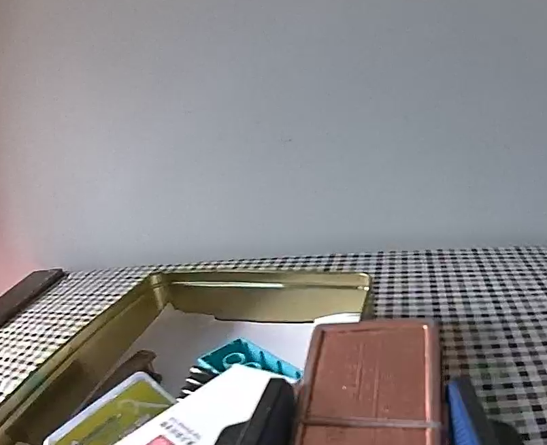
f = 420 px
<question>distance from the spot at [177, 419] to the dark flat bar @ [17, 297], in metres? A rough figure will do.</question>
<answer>0.45 m</answer>
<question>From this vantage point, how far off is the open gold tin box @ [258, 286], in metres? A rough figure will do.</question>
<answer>0.33 m</answer>
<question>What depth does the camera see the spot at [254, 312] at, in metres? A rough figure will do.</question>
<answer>0.33 m</answer>
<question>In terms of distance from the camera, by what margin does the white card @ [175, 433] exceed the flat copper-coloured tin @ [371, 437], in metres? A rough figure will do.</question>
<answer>0.04 m</answer>
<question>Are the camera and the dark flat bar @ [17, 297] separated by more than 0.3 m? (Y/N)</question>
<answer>Y</answer>
